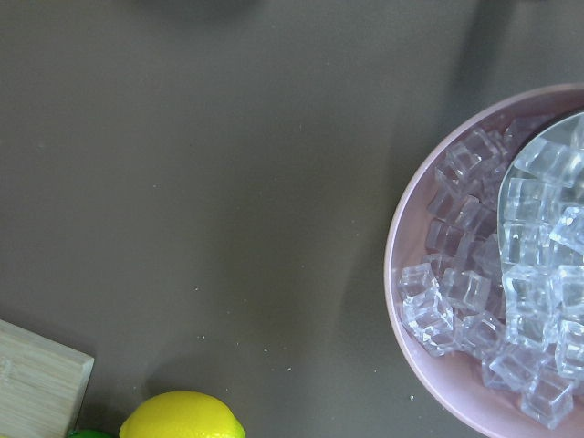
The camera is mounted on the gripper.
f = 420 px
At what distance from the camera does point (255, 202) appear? 33.3 cm
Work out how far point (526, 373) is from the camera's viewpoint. 24.8 cm
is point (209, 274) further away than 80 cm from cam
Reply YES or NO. NO
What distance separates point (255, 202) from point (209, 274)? 7.0 cm
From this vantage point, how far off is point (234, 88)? 32.9 cm
